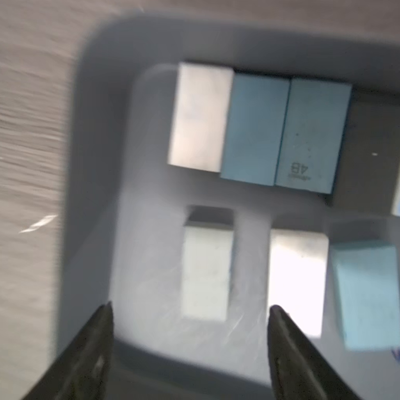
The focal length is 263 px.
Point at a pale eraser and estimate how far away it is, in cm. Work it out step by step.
Position in the image: (205, 272)
Endpoints: (202, 320), (209, 226)
Size in pixels = sqrt((209 - 202)**2 + (320 - 226)**2) = 94 px
Physical size ~ 4.6 cm
Distance = focal length * physical size / size in pixels = 263 * 4.6 / 94 = 12.9 cm
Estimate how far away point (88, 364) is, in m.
0.07
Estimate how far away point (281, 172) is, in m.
0.12
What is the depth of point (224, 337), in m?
0.15
